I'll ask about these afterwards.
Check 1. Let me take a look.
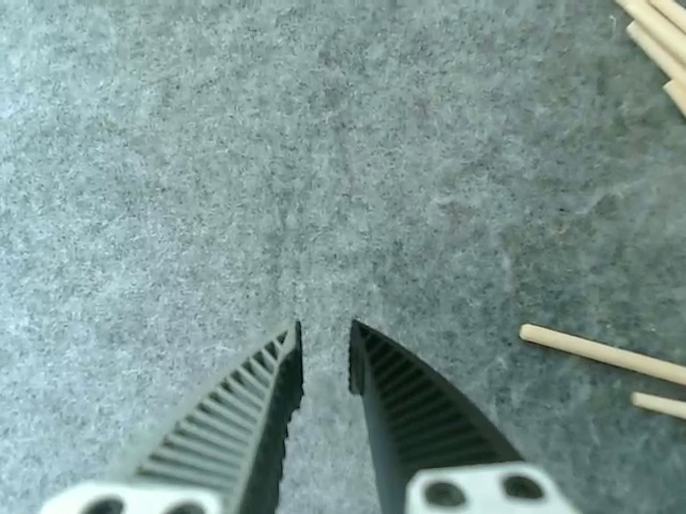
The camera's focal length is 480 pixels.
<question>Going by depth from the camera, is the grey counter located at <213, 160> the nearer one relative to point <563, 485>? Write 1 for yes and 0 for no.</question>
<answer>0</answer>
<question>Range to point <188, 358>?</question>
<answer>Around 18.5 centimetres</answer>
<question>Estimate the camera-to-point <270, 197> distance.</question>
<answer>Around 18.9 centimetres</answer>
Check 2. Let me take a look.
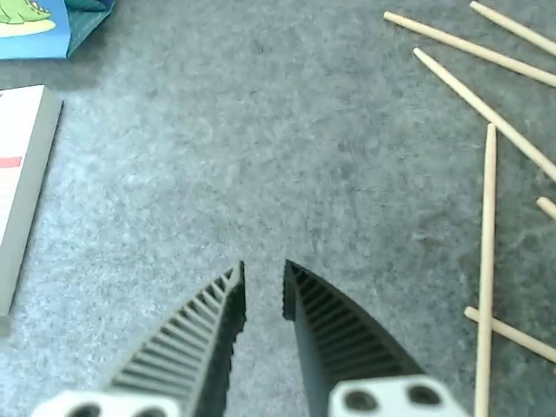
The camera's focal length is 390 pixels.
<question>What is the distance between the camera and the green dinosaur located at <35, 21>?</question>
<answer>Around 31.6 centimetres</answer>
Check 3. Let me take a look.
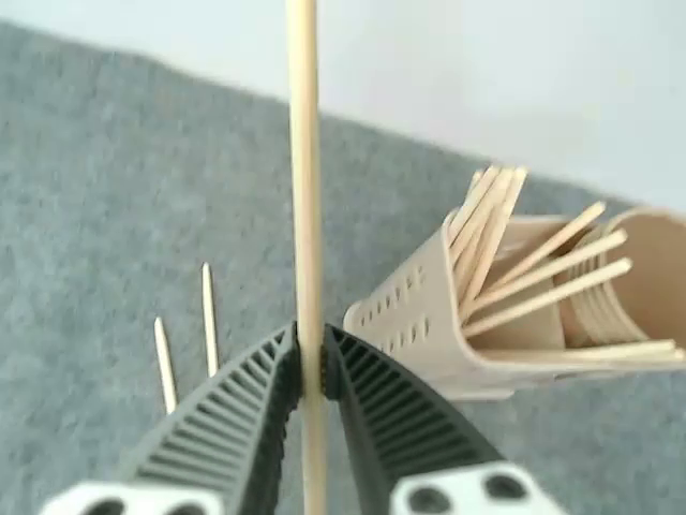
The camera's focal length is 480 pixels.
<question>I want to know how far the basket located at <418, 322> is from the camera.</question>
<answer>Around 24.7 centimetres</answer>
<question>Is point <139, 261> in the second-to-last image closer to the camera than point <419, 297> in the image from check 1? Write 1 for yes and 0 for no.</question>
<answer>0</answer>
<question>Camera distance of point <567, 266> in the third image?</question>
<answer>Around 24.4 centimetres</answer>
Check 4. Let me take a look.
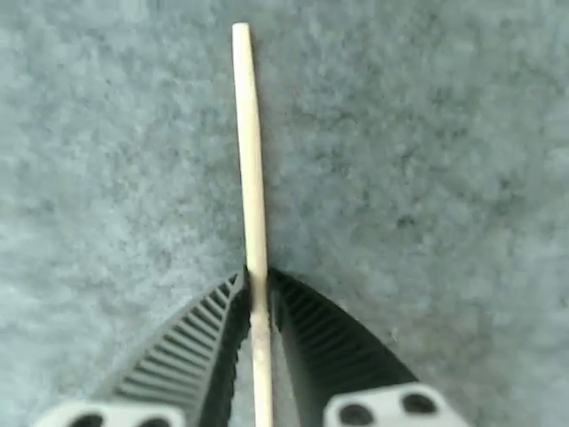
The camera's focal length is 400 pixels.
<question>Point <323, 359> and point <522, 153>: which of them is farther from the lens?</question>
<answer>Point <522, 153></answer>
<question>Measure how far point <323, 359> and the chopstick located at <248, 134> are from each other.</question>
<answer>Around 5.9 centimetres</answer>
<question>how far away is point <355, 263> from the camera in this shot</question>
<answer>Around 11.9 centimetres</answer>
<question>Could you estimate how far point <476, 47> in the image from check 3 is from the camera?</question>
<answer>Around 35.2 centimetres</answer>
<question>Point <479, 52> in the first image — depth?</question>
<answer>Around 18.6 centimetres</answer>
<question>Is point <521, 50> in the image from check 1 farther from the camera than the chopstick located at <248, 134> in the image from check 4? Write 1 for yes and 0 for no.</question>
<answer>1</answer>
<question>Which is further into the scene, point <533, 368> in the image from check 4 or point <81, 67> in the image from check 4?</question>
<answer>Point <533, 368> in the image from check 4</answer>
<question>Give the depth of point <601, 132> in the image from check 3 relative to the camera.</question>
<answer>Around 42.3 centimetres</answer>
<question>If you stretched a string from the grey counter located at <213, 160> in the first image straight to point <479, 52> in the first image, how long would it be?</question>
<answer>Around 11.2 centimetres</answer>
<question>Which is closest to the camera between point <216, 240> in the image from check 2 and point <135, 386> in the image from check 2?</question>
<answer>Point <135, 386> in the image from check 2</answer>
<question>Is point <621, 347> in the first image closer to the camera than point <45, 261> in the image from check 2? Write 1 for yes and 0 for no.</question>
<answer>1</answer>
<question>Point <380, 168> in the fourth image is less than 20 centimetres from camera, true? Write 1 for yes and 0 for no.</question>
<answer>1</answer>
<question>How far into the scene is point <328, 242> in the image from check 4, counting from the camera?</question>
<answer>Around 11.7 centimetres</answer>
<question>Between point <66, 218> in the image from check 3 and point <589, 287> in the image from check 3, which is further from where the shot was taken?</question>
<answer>Point <66, 218> in the image from check 3</answer>
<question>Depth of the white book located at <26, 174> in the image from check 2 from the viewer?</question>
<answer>Around 31.0 centimetres</answer>
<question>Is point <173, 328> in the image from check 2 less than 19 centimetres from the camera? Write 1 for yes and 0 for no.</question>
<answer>1</answer>
